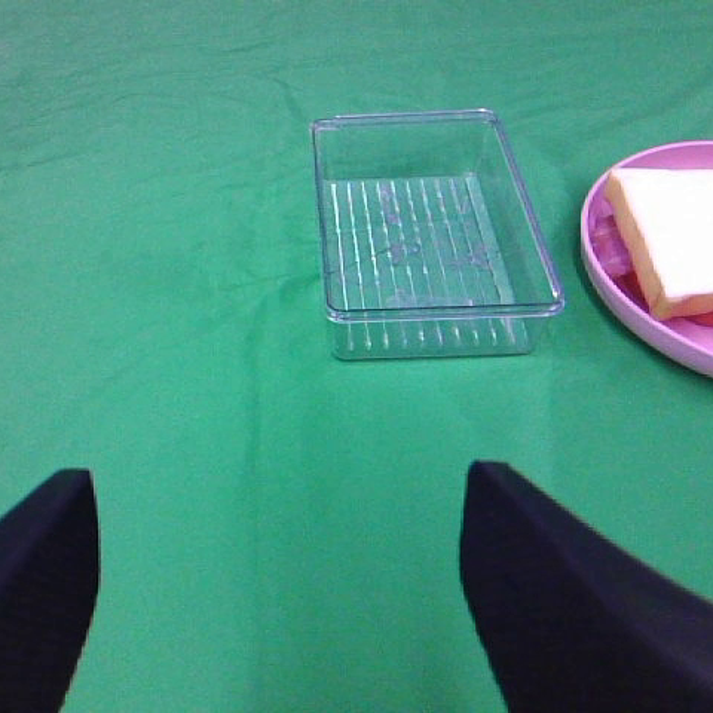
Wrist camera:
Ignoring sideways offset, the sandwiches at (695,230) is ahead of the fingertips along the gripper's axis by 32.2cm.
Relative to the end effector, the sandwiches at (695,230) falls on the right.
